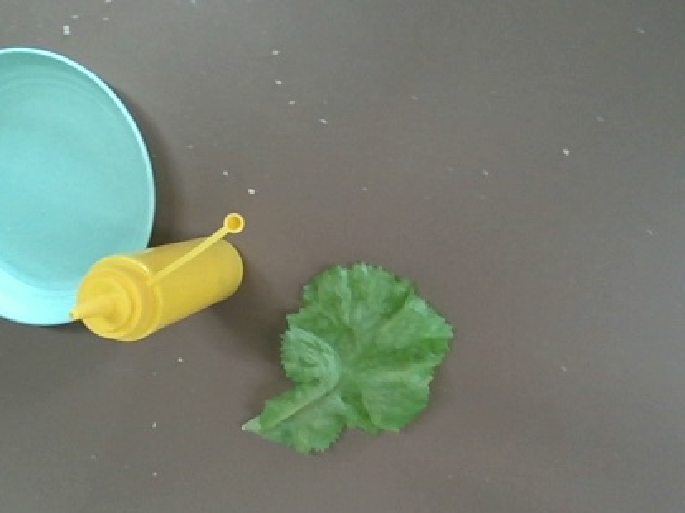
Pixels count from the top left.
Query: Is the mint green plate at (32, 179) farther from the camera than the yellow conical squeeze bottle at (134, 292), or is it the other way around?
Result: The mint green plate.
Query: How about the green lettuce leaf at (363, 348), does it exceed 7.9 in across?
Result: No.
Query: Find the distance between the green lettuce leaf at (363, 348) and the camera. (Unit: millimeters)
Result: 458 mm.
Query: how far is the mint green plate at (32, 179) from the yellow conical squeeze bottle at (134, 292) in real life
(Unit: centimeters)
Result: 22.2 cm.
